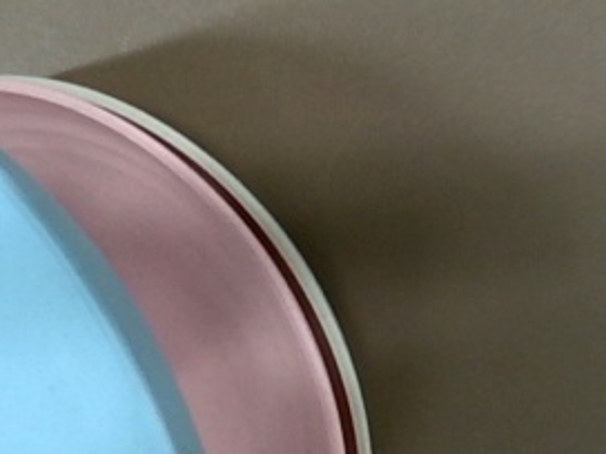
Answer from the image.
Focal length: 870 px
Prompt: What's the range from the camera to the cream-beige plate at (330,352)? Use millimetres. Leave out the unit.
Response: 203

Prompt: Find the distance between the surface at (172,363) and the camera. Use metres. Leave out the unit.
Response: 0.211

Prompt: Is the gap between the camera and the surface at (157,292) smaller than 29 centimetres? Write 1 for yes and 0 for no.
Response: 1

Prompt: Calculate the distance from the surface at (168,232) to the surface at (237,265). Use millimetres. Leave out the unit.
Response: 20

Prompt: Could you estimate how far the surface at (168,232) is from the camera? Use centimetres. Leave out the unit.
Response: 21.1

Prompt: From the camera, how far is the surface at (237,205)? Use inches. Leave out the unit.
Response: 8.2

